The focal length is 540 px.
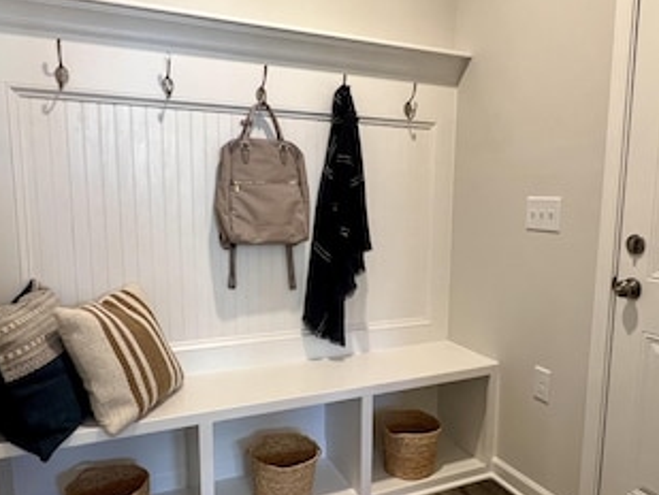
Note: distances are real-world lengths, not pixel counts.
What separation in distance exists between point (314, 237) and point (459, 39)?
3.59 feet

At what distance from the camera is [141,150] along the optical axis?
1978 millimetres

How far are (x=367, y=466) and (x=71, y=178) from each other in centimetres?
146

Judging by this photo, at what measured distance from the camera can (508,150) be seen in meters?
2.09

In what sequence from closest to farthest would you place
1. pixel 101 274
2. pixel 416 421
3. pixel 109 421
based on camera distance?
pixel 109 421 < pixel 101 274 < pixel 416 421

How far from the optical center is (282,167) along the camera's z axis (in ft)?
6.93

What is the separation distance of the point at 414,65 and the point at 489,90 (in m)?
0.33

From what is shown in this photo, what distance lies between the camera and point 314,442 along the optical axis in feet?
7.16

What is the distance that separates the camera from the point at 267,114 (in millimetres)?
2120

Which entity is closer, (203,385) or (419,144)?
(203,385)

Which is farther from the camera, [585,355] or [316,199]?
[316,199]

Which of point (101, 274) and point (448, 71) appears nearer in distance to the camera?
point (101, 274)

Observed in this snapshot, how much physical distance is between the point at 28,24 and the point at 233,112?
2.20 feet

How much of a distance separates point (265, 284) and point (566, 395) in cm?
121

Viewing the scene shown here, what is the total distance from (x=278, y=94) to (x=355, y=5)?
525 mm

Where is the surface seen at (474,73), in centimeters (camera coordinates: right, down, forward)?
(62, -73, 229)

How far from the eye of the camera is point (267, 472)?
1.89 m

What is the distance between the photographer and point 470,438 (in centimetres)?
233

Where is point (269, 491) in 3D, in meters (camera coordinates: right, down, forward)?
(-0.20, 0.86, 1.90)

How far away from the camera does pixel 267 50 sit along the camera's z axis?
81.8 inches

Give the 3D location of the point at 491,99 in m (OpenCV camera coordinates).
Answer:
(0.67, -0.60, 2.18)

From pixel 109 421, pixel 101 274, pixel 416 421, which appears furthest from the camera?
pixel 416 421

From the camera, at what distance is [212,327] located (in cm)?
213
